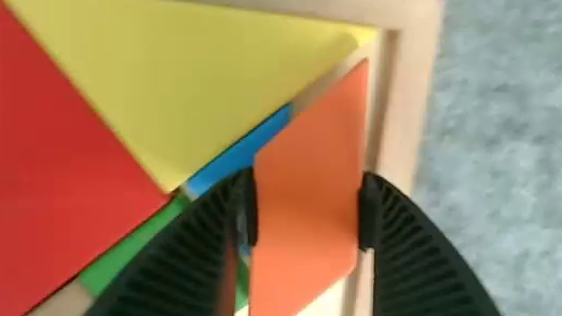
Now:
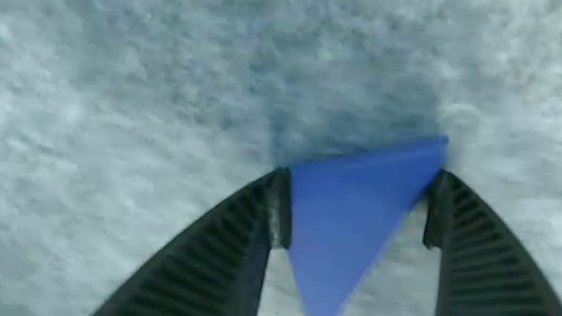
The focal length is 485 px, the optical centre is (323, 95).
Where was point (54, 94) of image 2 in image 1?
out of view
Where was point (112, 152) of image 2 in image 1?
out of view
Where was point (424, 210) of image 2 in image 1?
on the gripper
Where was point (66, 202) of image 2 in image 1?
out of view
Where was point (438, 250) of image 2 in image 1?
on the gripper
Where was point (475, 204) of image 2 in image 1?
on the gripper
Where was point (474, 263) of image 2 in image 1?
on the gripper
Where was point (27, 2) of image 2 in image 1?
out of view
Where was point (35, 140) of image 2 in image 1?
out of view
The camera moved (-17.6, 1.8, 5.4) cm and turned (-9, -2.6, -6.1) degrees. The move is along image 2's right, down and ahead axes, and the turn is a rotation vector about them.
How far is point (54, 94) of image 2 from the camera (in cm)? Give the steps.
Same point in image 1: out of view, so can't triangulate
Estimated depth ≈ 11.6 cm
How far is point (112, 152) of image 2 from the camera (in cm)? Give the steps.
Same point in image 1: out of view, so can't triangulate
Estimated depth ≈ 11.9 cm
